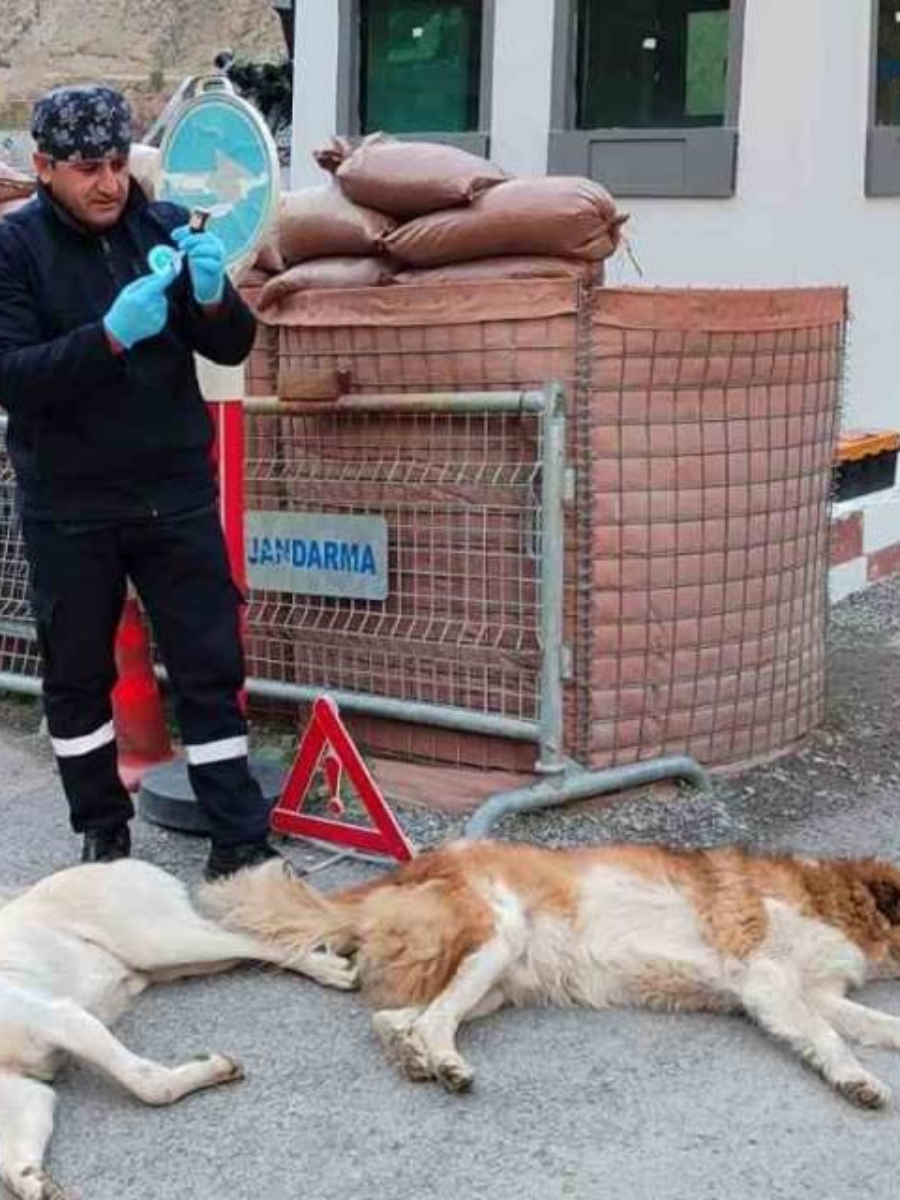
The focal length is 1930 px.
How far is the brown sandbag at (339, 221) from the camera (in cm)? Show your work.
Endpoints: (268, 238), (394, 222)
Actual size ≈ 37.6 cm
Apparent size = sqrt((394 - 268)^2 + (238 - 222)^2) = 127 px
Distance from the camera = focal length * actual size / apparent size = 1930 * 37.6 / 127 = 571.4 cm
